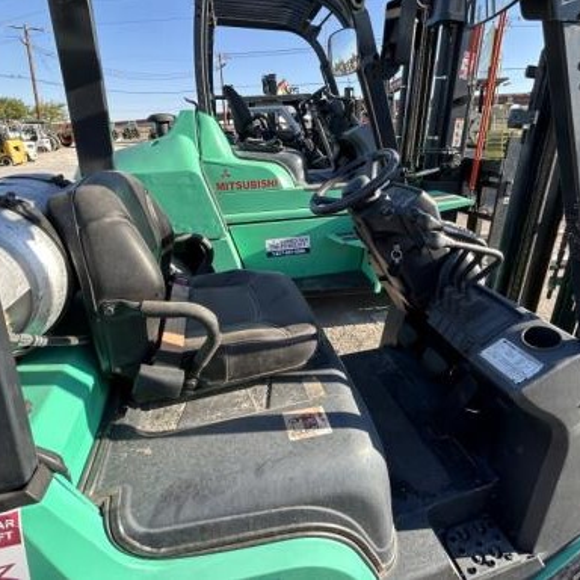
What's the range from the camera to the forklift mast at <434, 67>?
3.58 meters
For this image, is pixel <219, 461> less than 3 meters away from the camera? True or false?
true
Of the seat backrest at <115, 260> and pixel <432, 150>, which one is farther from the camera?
pixel <432, 150>
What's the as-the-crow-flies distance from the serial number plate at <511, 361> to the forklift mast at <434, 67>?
2.49 meters
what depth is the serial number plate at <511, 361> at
1.43 meters
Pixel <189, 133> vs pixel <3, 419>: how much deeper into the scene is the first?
2.06 meters
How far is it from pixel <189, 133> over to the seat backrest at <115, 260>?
1.81 meters
